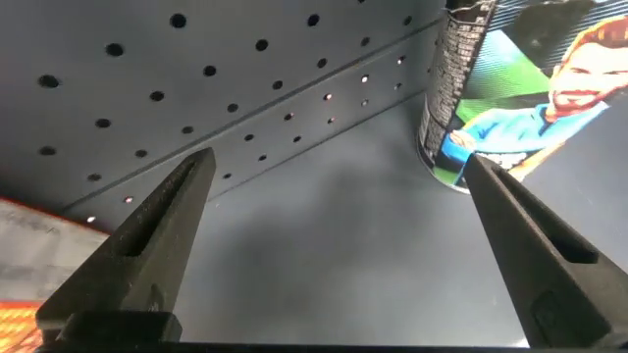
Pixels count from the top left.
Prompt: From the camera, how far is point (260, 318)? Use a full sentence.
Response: The camera is separated from point (260, 318) by 180 millimeters.

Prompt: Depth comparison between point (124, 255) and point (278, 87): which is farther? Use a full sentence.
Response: From the camera's viewpoint, the farther of point (124, 255) and point (278, 87) is point (278, 87).

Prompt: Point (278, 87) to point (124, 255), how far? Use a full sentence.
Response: The estimated distance from point (124, 255) to point (278, 87) is 107 millimeters.

